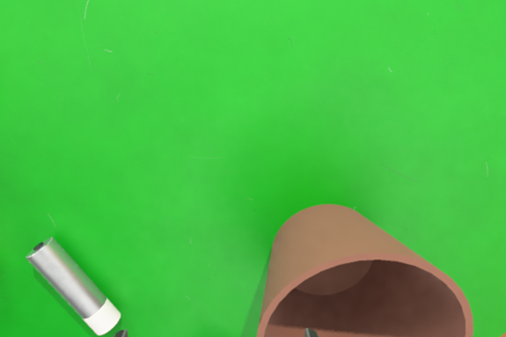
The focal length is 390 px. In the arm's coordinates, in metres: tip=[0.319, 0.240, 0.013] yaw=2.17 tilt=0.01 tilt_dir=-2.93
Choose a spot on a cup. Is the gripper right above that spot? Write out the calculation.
Cup: at (358, 313)
Spot straight below the gripper: (223, 205)
Error right in the picture ≈ 0.076 m
Error up in the picture ≈ -0.059 m
Picture right, in the arm's axes = (cos(yaw), sin(yaw)) = (cos(2.17), sin(2.17)) = (-0.564, 0.826)
Picture up, in the arm's axes = (-sin(yaw), cos(yaw)) = (-0.826, -0.564)
Move = error right × picture right + error up × picture up = 0.076 × (-0.564, 0.826) + (-0.059) × (-0.826, -0.564) = (0.006, 0.096) m
New position = tip + move = (0.319, 0.240) + (0.006, 0.096) = (0.325, 0.336) m
Distance to move = √(0.006² + 0.096²) = 0.096 m
Lined up (within 0.02 m)? 0.096 ≥ 0.02, so no
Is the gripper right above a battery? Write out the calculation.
Battery: at (74, 285)
Spot straight below the gripper: (223, 205)
Error right in the picture ≈ -0.088 m
Error up in the picture ≈ -0.043 m
Picture right, in the arm's axes = (cos(yaw), sin(yaw)) = (cos(2.17), sin(2.17)) = (-0.564, 0.826)
Picture up, in the arm's axes = (-sin(yaw), cos(yaw)) = (-0.826, -0.564)
Move = error right × picture right + error up × picture up = -0.088 × (-0.564, 0.826) + (-0.043) × (-0.826, -0.564) = (0.085, -0.048) m
New position = tip + move = (0.319, 0.240) + (0.085, -0.048) = (0.404, 0.192) m
Distance to move = √(0.085² + (-0.048)²) = 0.098 m
Lined up (within 0.02 m)? 0.098 ≥ 0.02, so no
